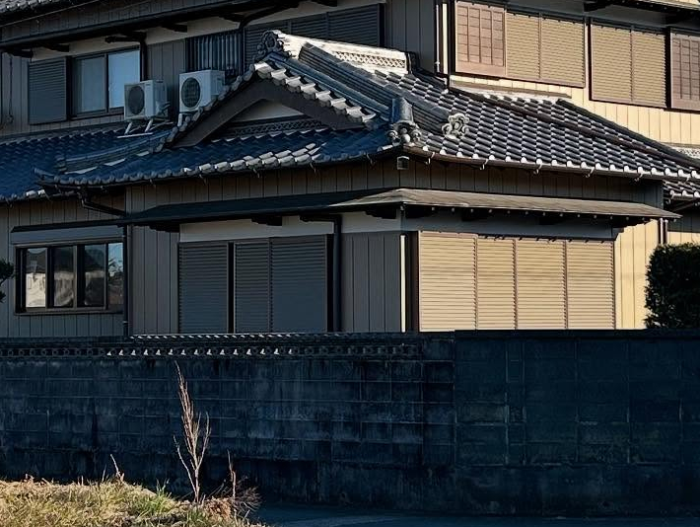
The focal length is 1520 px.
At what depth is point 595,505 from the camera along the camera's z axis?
14595mm

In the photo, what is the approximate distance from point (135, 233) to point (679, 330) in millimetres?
10240

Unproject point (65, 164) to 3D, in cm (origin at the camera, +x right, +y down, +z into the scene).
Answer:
(-407, -142, 2168)

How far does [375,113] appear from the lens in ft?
59.8

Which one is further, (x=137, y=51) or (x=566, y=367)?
(x=137, y=51)

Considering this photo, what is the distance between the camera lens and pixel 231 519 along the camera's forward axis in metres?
10.5

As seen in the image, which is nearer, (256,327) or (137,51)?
(256,327)

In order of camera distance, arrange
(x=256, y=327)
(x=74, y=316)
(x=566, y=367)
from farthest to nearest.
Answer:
(x=74, y=316) > (x=256, y=327) > (x=566, y=367)

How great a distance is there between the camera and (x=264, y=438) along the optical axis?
1619 cm

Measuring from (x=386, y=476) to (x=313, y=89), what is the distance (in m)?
5.97

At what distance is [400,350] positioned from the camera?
1524cm

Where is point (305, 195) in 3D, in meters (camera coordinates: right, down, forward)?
(-0.55, -0.84, 18.70)

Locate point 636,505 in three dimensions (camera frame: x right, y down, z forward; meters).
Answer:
(2.72, 2.30, 14.50)

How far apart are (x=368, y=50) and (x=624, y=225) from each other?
4.31m

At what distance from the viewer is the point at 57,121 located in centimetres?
2688

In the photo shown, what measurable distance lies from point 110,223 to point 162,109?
2751 mm

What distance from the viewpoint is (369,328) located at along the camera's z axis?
61.0 feet

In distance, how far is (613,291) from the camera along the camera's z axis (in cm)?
2079

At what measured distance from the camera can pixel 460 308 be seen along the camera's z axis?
61.7 ft

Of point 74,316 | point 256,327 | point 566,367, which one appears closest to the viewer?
point 566,367

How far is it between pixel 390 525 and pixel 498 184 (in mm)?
6011

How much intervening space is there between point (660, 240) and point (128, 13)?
9.53 meters

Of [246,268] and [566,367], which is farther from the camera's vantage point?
[246,268]
